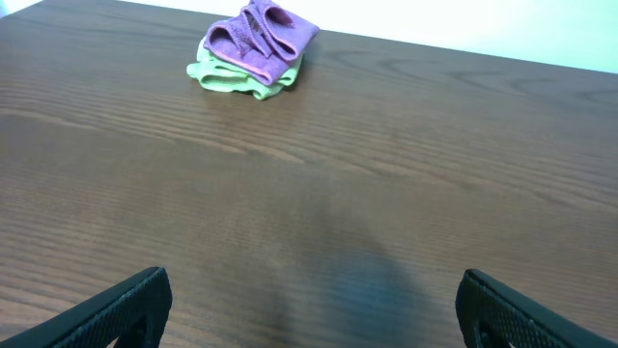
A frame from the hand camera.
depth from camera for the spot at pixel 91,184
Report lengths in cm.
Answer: 28.1 cm
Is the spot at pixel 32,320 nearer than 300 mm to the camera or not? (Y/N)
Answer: Y
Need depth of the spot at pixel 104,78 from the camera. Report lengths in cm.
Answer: 39.9 cm
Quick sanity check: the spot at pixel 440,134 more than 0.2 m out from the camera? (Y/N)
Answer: Y
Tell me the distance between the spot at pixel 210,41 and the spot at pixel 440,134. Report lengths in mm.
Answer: 295 mm
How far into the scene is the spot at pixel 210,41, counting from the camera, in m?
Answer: 0.366 m
